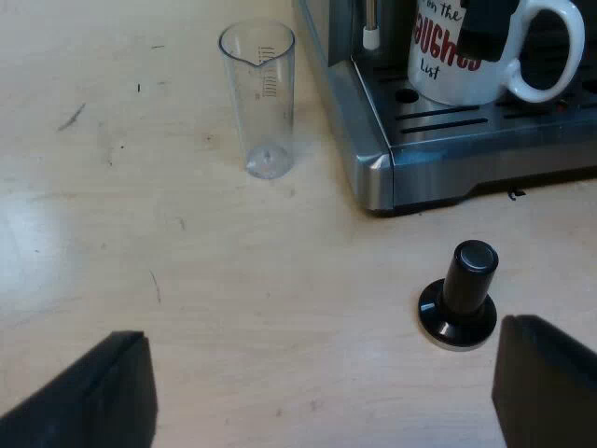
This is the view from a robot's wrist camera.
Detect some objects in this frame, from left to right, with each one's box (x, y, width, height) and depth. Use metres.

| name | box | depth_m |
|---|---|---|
| clear plastic measuring cup | [219, 19, 77, 160] | 0.410 |
| silver espresso machine | [294, 0, 303, 215] | 0.399 |
| white mug | [409, 0, 176, 105] | 0.410 |
| black coffee tamper | [419, 241, 80, 110] | 0.351 |

